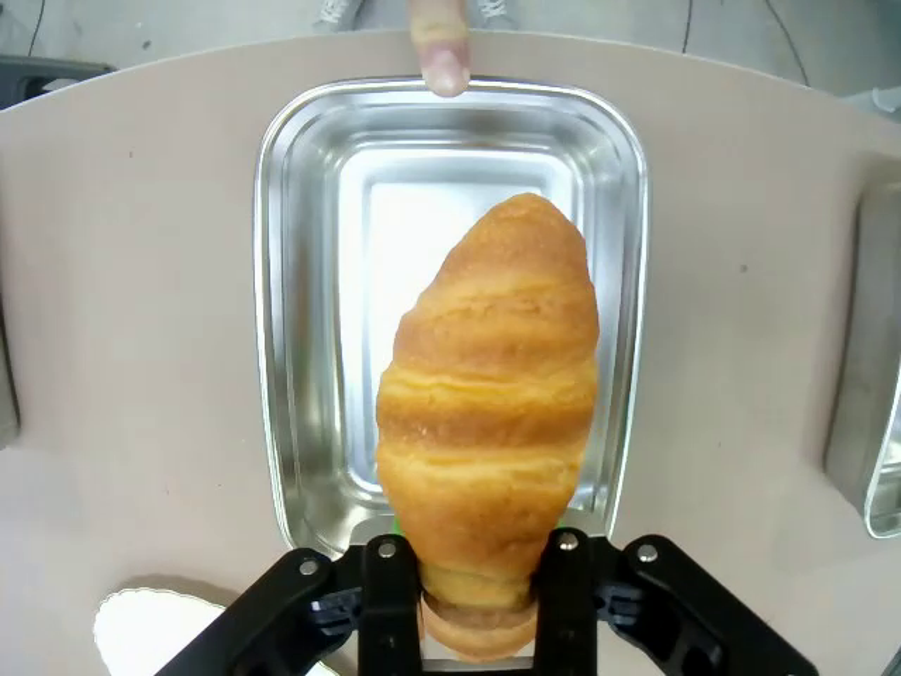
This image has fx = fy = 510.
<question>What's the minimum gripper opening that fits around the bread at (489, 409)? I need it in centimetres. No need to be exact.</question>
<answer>It's about 5cm across.</answer>
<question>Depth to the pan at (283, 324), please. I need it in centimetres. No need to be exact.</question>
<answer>About 17cm from the camera.</answer>
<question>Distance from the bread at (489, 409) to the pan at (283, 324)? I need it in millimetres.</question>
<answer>97mm</answer>
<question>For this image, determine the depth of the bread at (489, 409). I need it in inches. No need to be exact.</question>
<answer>The camera is 4in from the bread at (489, 409).</answer>
